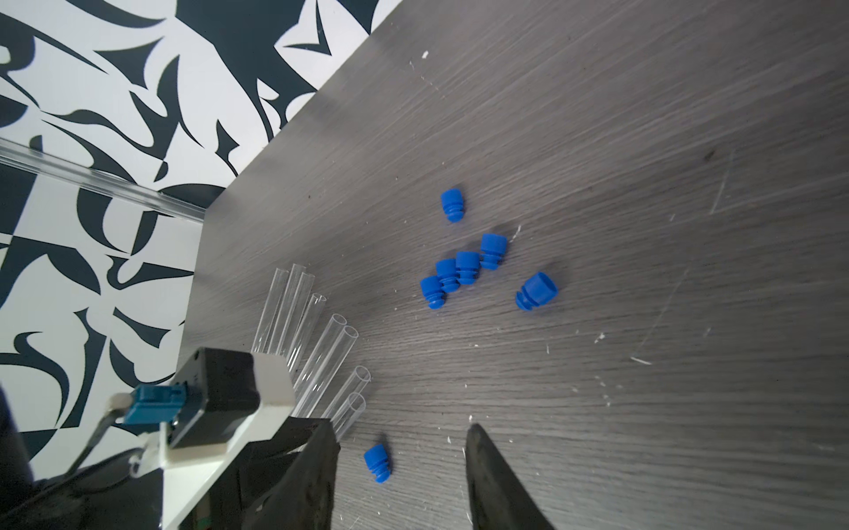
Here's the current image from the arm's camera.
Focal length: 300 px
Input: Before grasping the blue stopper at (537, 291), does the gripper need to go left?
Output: no
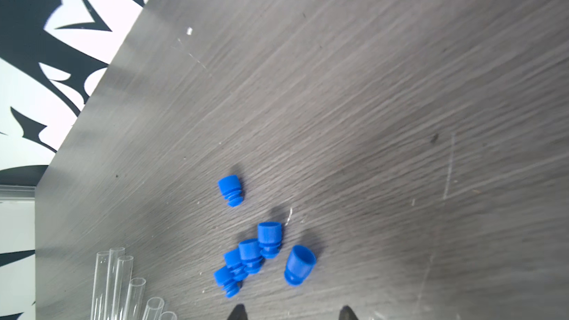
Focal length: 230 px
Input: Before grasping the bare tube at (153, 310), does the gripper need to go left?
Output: yes
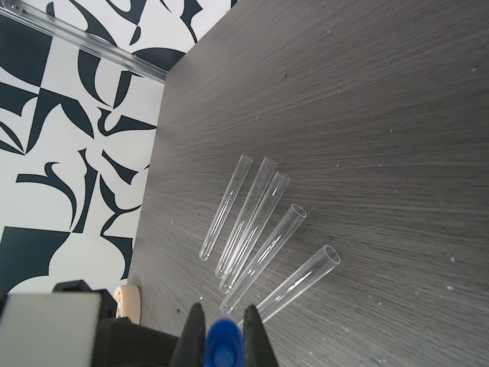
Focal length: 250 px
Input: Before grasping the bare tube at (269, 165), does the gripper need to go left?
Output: no
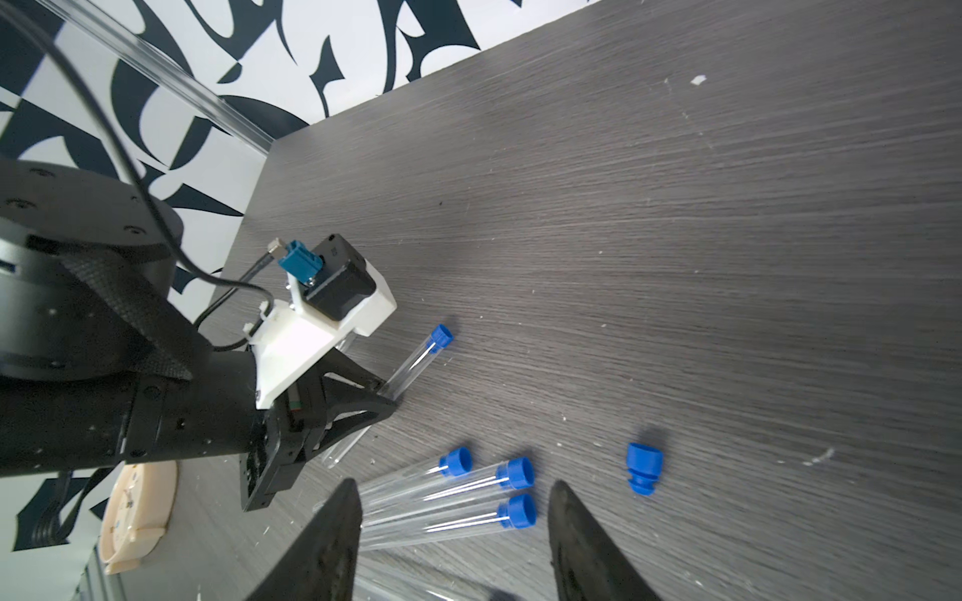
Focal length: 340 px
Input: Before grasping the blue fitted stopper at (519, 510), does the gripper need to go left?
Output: no
